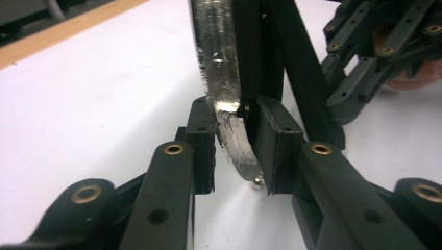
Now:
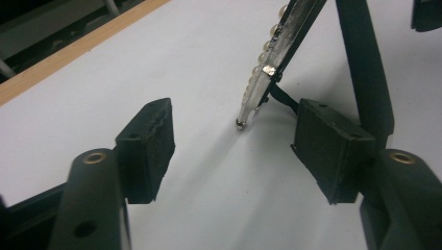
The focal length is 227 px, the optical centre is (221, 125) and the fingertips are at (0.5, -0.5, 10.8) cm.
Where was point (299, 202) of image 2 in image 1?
out of view
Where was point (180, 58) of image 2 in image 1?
[131, 80]
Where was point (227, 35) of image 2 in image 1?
[183, 56]
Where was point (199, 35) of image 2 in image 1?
[152, 54]
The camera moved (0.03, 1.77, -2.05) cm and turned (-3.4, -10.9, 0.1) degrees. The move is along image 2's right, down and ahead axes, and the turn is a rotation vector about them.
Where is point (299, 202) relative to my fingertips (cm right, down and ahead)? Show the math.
In image 1: out of view, so can't triangulate
Estimated depth ≈ 15.4 cm
Right of the camera = (x - centre x) × depth / focal length = (299 - 221) × 15.4 / 227 = 5.3 cm
Down from the camera = (y - centre y) × depth / focal length = (202 - 125) × 15.4 / 227 = 5.2 cm
Offset = (right, down, depth) - fingertips = (5.3, 5.2, 15.4) - (0.5, -0.5, 10.8) = (4.8, 5.7, 4.6) cm
Between the fingers? no
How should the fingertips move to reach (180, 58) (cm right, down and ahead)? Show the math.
In image 1: (131, 80)
Lens distortion: small, but the parallax is too slight for a reliable depth
Estimated depth ≈ 28.4 cm
Right of the camera = (x - centre x) × depth / focal length = (180 - 221) × 28.4 / 227 = -5.1 cm
Down from the camera = (y - centre y) × depth / focal length = (58 - 125) × 28.4 / 227 = -8.4 cm
Offset = (right, down, depth) - fingertips = (-5.1, -8.4, 28.4) - (0.5, -0.5, 10.8) = (-5.6, -7.9, 17.6) cm
Between the fingers? no
